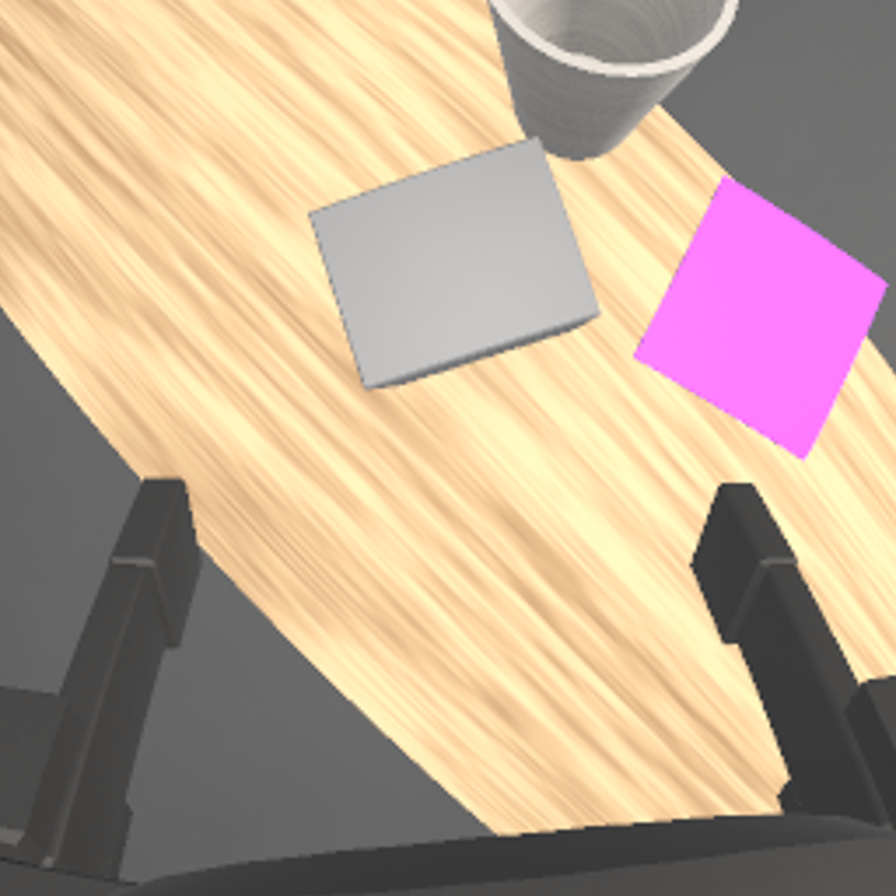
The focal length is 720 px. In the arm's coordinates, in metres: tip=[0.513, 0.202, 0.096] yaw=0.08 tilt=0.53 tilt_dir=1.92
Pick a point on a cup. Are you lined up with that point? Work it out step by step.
Cup: at (603, 1)
Spot straight below the gripper: (482, 432)
Gap right in the picture ≈ 0.041 m
Gap up in the picture ≈ 0.148 m
Picture right, in the arm's axes = (cos(yaw), sin(yaw)) = (cos(0.08), sin(0.08)) = (0.997, 0.080)
Picture up, in the arm's axes = (-sin(yaw), cos(yaw)) = (-0.080, 0.997)
Move = gap right × picture right + gap up × picture up = 0.041 × (0.997, 0.080) + 0.148 × (-0.080, 0.997) = (0.029, 0.151) m
Goal = tip + move = (0.513, 0.202) + (0.029, 0.151) = (0.542, 0.353) m
Length of the move = √(0.029² + 0.151²) = 0.154 m
Lined up (within 0.02 m)? 0.154 ≥ 0.02, so no
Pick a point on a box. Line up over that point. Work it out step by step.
Box: at (453, 264)
Spot straight below the gripper: (482, 432)
Gap right in the picture ≈ -0.007 m
Gap up in the picture ≈ 0.051 m
Picture right, in the arm's axes = (cos(yaw), sin(yaw)) = (cos(0.08), sin(0.08)) = (0.997, 0.080)
Picture up, in the arm's axes = (-sin(yaw), cos(yaw)) = (-0.080, 0.997)
Move = gap right × picture right + gap up × picture up = -0.007 × (0.997, 0.080) + 0.051 × (-0.080, 0.997) = (-0.011, 0.050) m
Goal = tip + move = (0.513, 0.202) + (-0.011, 0.050) = (0.502, 0.252) m
Length of the move = √((-0.011)² + 0.050²) = 0.051 m
Lined up before the move (within 0.02 m)? 0.051 ≥ 0.02, so no
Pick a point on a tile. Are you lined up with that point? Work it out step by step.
Tile: at (761, 320)
Spot straight below the gripper: (482, 432)
Gap right in the picture ≈ 0.105 m
Gap up in the picture ≈ 0.046 m
Picture right, in the arm's axes = (cos(yaw), sin(yaw)) = (cos(0.08), sin(0.08)) = (0.997, 0.080)
Picture up, in the arm's axes = (-sin(yaw), cos(yaw)) = (-0.080, 0.997)
Move = gap right × picture right + gap up × picture up = 0.105 × (0.997, 0.080) + 0.046 × (-0.080, 0.997) = (0.101, 0.054) m
Goal = tip + move = (0.513, 0.202) + (0.101, 0.054) = (0.614, 0.256) m
Length of the move = √(0.101² + 0.054²) = 0.115 m
Lined up (within 0.02 m)? 0.115 ≥ 0.02, so no
